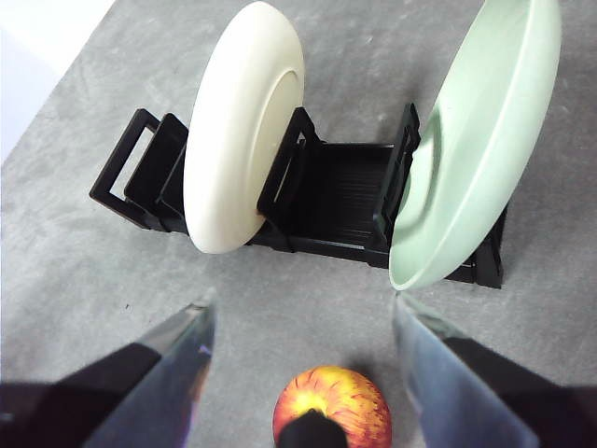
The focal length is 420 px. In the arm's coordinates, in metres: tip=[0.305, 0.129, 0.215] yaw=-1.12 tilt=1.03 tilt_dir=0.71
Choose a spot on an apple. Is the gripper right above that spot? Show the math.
Apple: at (332, 401)
Spot straight below the gripper: (420, 417)
Offset right in the image ~ -0.041 m
Offset up in the image ~ 0.001 m
Image right, in the arm's axes = (cos(yaw), sin(yaw)) = (cos(-1.12), sin(-1.12)) = (0.436, -0.900)
Image up, in the arm's axes = (-sin(yaw), cos(yaw)) = (0.900, 0.436)
Move = offset right * image right + offset up * image up = -0.041 * (0.436, -0.900) + 0.001 * (0.900, 0.436) = (-0.017, 0.037) m
New position = tip + move = (0.305, 0.129) + (-0.017, 0.037) = (0.288, 0.166) m
Length of the move = sqrt((-0.017)**2 + 0.037**2) = 0.041 m
Lined up (within 0.02 m)? 0.041 >= 0.02, so no
